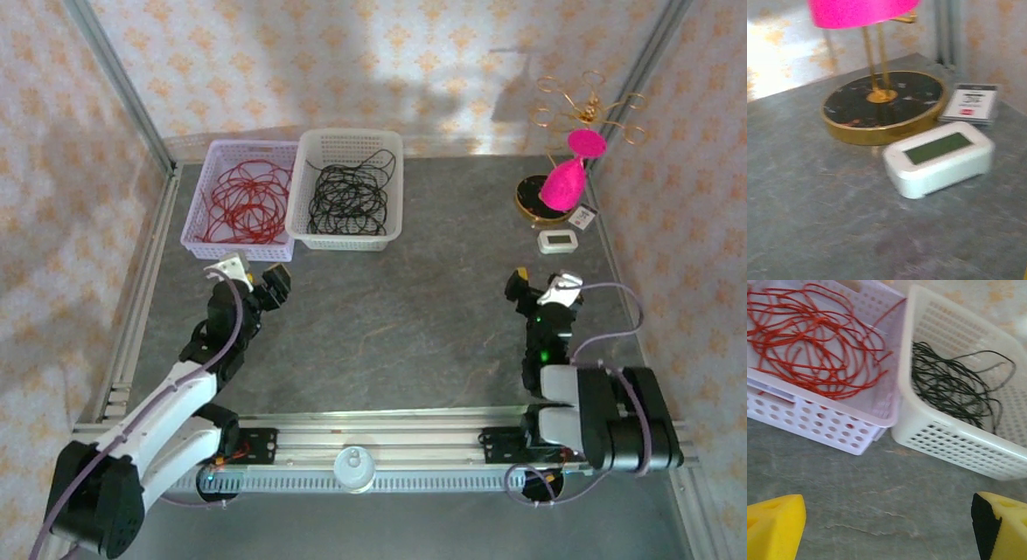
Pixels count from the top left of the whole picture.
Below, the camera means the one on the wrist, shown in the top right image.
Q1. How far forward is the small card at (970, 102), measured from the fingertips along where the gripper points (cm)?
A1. 27.8

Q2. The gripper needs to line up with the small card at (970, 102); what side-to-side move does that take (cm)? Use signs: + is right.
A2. +11.4

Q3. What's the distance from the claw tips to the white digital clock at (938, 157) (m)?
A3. 0.183

